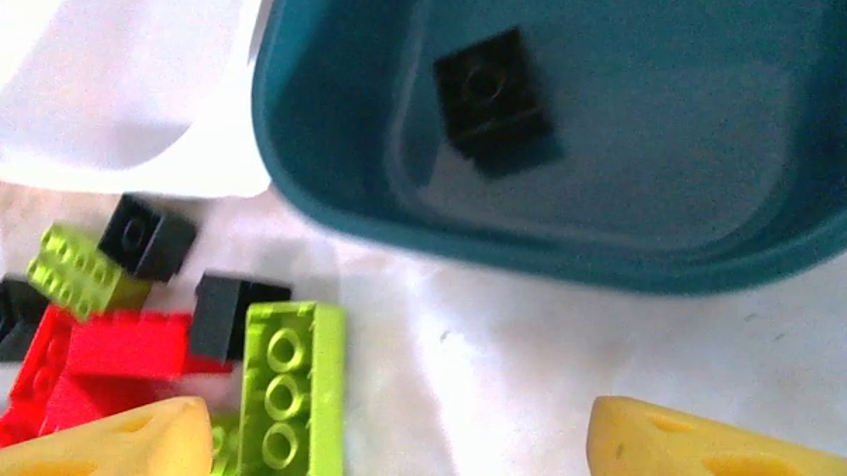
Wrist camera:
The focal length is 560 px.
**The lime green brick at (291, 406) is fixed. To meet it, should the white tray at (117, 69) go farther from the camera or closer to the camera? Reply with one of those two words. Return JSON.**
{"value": "closer"}

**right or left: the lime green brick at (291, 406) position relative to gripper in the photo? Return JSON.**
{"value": "left"}

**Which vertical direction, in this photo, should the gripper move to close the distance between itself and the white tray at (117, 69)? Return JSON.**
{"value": "up"}

